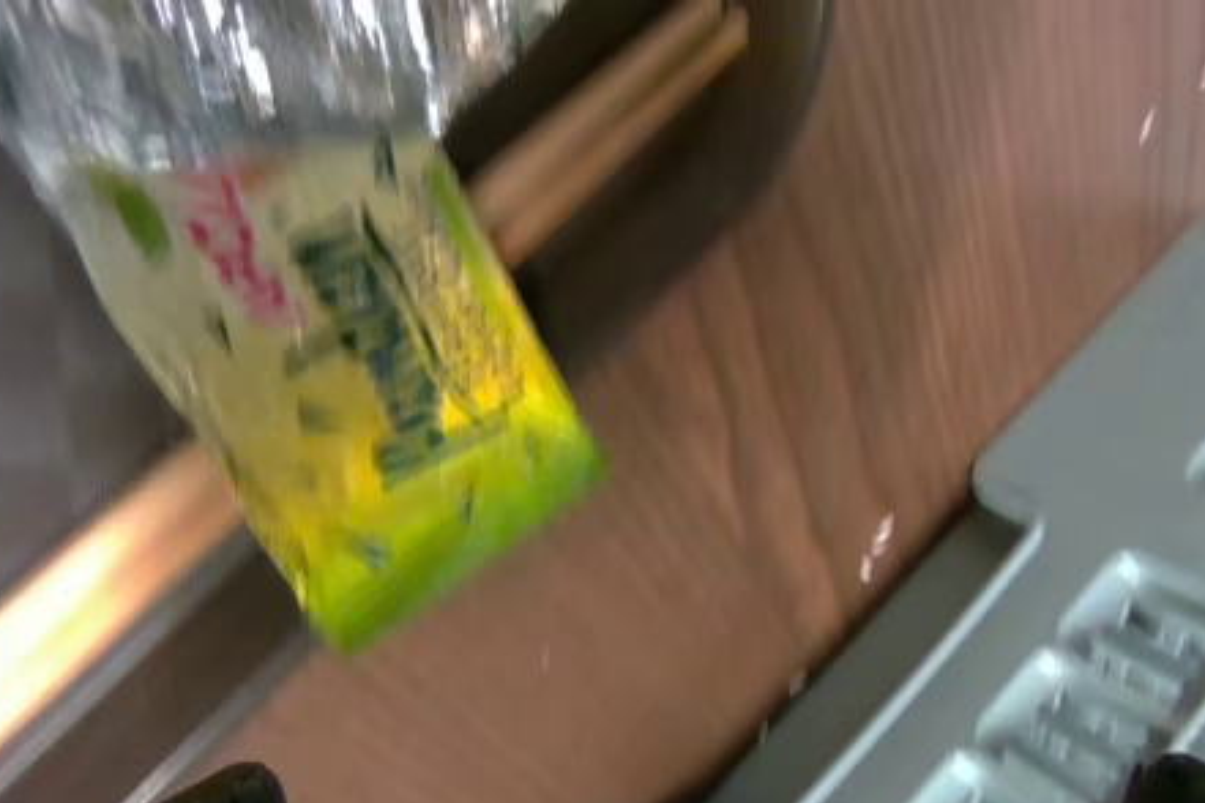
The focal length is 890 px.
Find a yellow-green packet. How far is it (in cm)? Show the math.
Location: (304, 288)
Opposite edges: (231, 167), (487, 555)
Size in the image = √((487 − 231)² + (555 − 167)²) = 465 px
Actual size ≈ 6.9 cm
Distance from the camera = focal length × actual size / size in the image = 890 × 6.9 / 465 = 13.2 cm
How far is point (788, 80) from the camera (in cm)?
18.0
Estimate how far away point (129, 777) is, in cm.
15.5
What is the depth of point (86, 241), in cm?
10.8
